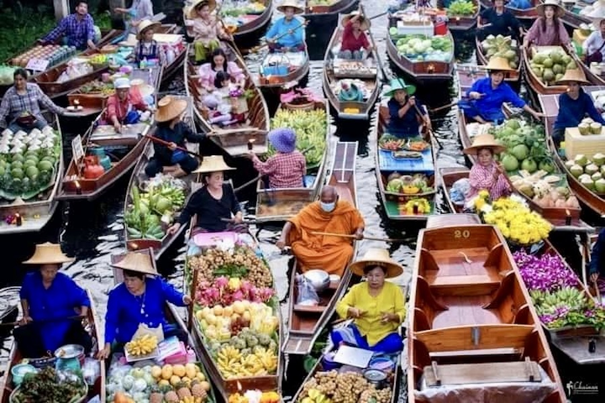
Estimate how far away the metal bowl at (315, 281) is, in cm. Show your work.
Edge pixels: (308, 270), (324, 289)
Physical size: about 26.6 cm
Apparent size = sqrt((324 - 308)^2 + (289 - 270)^2) = 25 px
Focal length: about 960 px
Depth = focal length * physical size / apparent size = 960 * 26.6 / 25 = 1021.4 cm
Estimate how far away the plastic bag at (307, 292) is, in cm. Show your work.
Edge pixels: (303, 275), (303, 306)
Physical size: about 32.7 cm
Apparent size = 306 - 275 = 31 px
Depth = focal length * physical size / apparent size = 960 * 32.7 / 31 = 1012.6 cm
